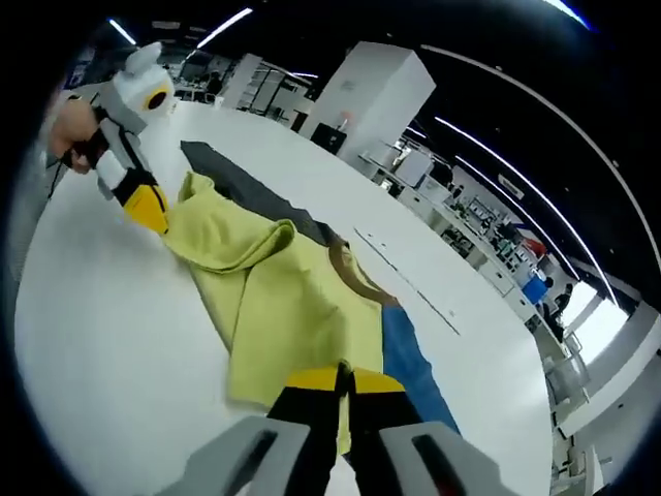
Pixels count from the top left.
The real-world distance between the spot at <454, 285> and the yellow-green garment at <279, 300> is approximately 47 cm.
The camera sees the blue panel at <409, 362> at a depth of 22 cm.
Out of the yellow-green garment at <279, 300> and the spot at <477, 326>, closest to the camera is the yellow-green garment at <279, 300>.
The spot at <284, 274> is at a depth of 22 cm.
